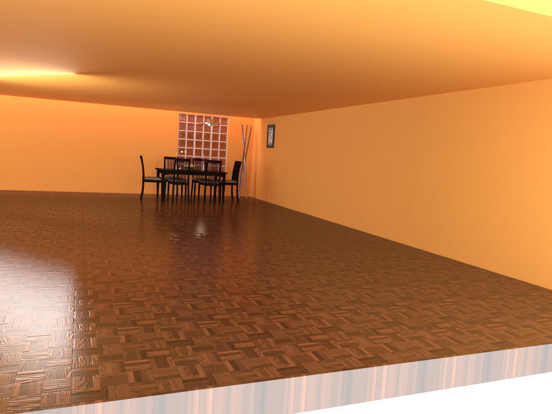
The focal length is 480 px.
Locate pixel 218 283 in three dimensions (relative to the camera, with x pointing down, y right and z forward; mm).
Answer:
(556, -419, 3460)

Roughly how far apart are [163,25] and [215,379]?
216cm

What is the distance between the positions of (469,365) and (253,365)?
1.13m

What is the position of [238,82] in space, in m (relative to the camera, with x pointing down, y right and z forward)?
(-1.35, -0.41, 5.18)

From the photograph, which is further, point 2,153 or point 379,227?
point 2,153

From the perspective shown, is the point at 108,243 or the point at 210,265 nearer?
the point at 210,265

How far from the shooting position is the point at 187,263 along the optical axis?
13.2 feet

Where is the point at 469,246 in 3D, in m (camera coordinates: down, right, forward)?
(0.39, 1.91, 4.71)

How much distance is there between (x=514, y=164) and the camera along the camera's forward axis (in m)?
4.24

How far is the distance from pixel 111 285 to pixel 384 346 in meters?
1.86

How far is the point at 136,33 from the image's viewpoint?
10.7 ft

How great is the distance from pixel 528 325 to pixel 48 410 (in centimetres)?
269

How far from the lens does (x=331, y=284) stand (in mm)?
3641

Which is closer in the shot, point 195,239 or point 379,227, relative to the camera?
point 195,239

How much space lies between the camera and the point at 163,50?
3.76m

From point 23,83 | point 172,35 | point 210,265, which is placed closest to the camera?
point 172,35

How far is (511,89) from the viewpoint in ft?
14.1

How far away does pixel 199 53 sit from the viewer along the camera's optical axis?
12.5 feet

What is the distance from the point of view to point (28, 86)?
684cm

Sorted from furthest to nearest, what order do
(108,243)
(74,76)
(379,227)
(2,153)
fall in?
(2,153) → (379,227) → (74,76) → (108,243)

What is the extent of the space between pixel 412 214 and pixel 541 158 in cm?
173

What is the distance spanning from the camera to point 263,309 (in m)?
2.95

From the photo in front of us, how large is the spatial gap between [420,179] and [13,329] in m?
4.32
